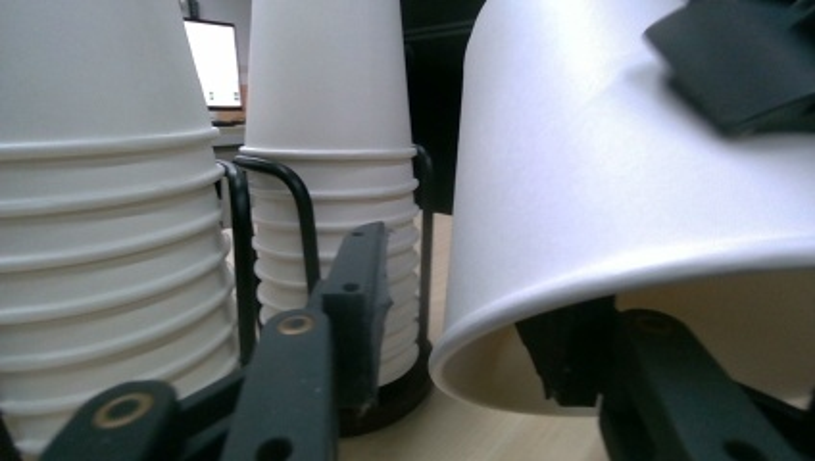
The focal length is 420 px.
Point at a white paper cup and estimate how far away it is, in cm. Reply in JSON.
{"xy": [327, 50], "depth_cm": 17.2}
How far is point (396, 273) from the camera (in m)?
0.20
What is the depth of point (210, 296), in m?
0.15
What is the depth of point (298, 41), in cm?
17.1
